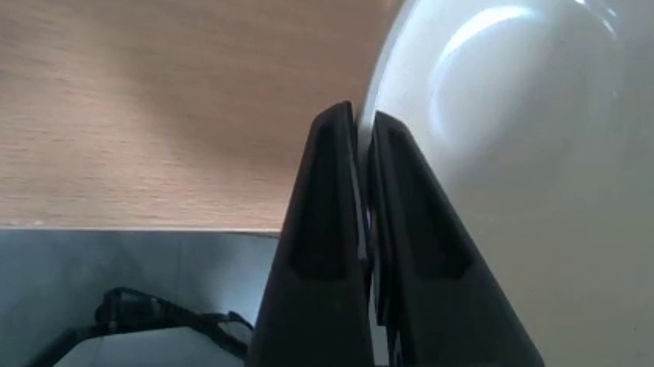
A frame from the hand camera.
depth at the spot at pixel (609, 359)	154 mm
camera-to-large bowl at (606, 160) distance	181 mm
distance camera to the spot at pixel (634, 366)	152 mm
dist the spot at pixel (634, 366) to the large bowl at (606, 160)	68 mm
